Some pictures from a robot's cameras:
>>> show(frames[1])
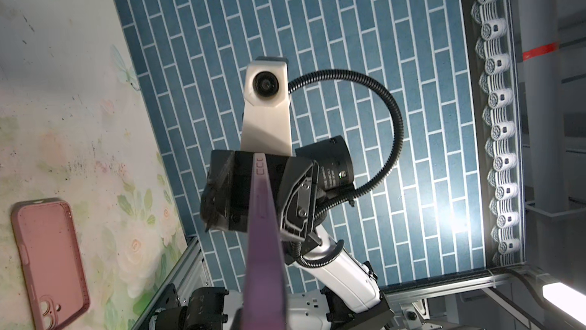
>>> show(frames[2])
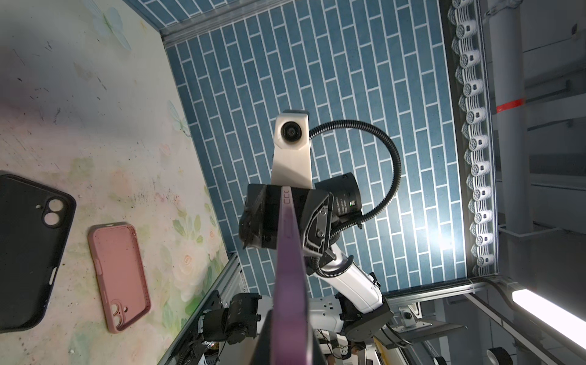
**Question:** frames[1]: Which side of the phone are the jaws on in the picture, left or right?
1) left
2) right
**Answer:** 2)

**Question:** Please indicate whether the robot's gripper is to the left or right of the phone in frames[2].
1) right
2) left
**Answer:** 1)

